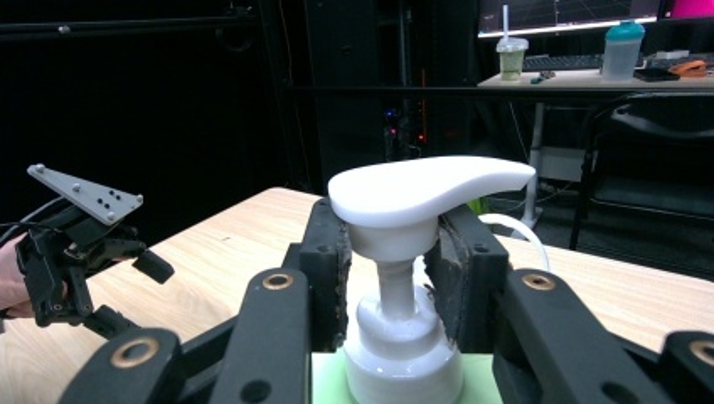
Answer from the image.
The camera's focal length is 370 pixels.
viewer distance to the spot at (433, 96) (m) = 1.21
the spot at (401, 71) depth (from camera) (m) = 2.19
depth reading for the spot at (335, 78) (m) = 1.76
more remote of the spot at (630, 191) and the spot at (660, 105) = spot at (630, 191)
the spot at (415, 26) z-depth (m) = 2.05
distance from camera to the spot at (452, 302) (m) = 0.09
